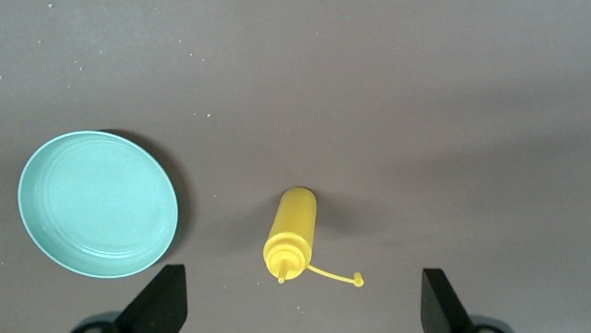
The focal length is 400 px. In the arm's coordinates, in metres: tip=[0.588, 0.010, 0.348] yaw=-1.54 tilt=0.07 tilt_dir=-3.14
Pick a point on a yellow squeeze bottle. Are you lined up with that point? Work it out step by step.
Yellow squeeze bottle: at (288, 246)
Spot straight below the gripper: (323, 125)
Gap right in the image ≈ -0.032 m
Gap up in the image ≈ -0.091 m
Image right, in the arm's axes = (cos(yaw), sin(yaw)) = (cos(-1.54), sin(-1.54)) = (0.031, -1.000)
Image up, in the arm's axes = (-sin(yaw), cos(yaw)) = (1.000, 0.031)
Move = gap right × image right + gap up × image up = -0.032 × (0.031, -1.000) + (-0.091) × (1.000, 0.031) = (-0.092, 0.029) m
Goal = tip + move = (0.588, 0.010) + (-0.092, 0.029) = (0.496, 0.039) m
Length of the move = √((-0.092)² + 0.029²) = 0.096 m
Lined up (within 0.02 m)? 0.096 ≥ 0.02, so no
